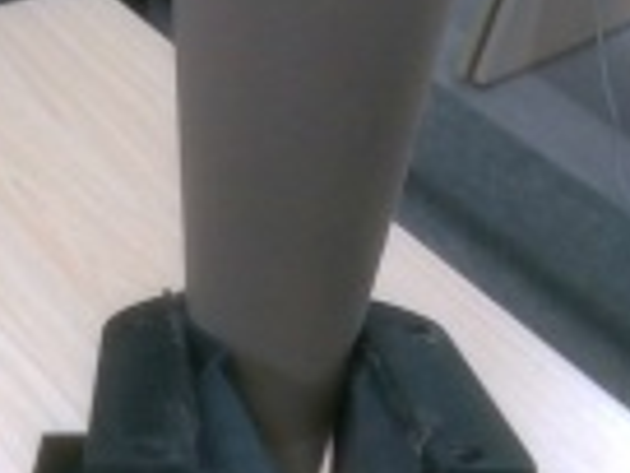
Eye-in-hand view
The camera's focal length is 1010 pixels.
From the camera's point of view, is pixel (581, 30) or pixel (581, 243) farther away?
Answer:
pixel (581, 30)
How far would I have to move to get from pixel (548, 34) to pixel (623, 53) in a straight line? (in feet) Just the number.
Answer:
1.0
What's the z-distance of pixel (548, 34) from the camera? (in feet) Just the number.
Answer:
6.8
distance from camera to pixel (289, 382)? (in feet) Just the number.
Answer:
0.3
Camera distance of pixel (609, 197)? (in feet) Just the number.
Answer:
6.3
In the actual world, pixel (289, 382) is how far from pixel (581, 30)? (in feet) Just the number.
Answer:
7.1
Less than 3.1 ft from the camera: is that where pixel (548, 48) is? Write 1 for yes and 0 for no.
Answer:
0
